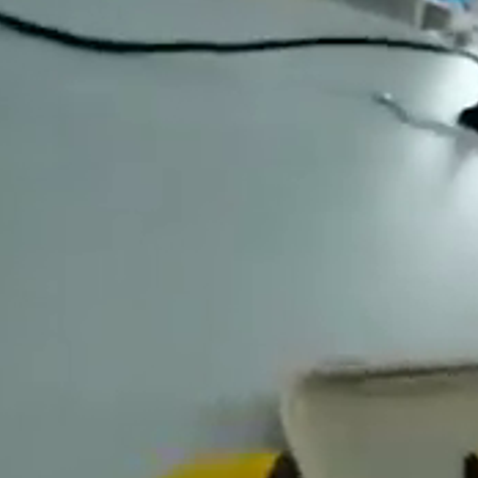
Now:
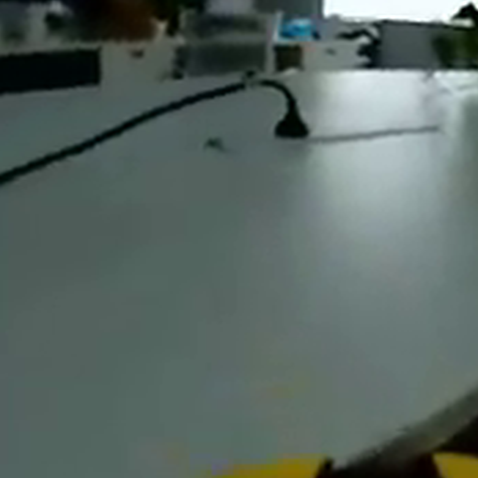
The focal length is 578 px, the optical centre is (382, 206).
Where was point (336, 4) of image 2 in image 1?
out of view
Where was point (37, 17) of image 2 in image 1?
out of view
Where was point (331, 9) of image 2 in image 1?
out of view
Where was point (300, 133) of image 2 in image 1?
out of view
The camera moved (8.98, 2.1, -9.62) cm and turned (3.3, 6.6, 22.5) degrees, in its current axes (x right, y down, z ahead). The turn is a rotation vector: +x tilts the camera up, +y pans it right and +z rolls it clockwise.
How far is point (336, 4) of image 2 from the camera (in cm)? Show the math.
Match in image 1: out of view, so can't triangulate
Estimated depth ≈ 395.3 cm
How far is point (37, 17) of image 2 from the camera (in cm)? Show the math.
Match in image 1: out of view, so can't triangulate
Estimated depth ≈ 234.9 cm
